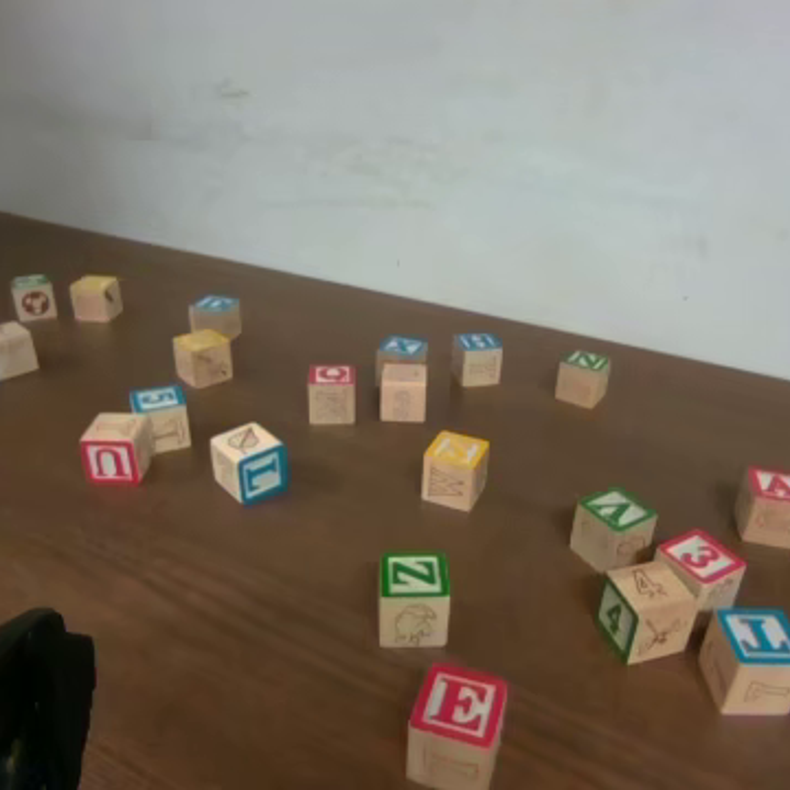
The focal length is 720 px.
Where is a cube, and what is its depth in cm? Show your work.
Pixel: (755, 661)
Endpoints: (754, 608), (754, 714)
Apparent span = 714 - 608 = 106 px
Real span ≈ 4.2 cm
Depth = focal length · real span / apparent span = 720 · 4.2 / 106 = 28.5 cm
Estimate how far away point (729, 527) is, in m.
0.408
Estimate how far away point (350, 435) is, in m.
0.477
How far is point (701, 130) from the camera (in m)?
0.534
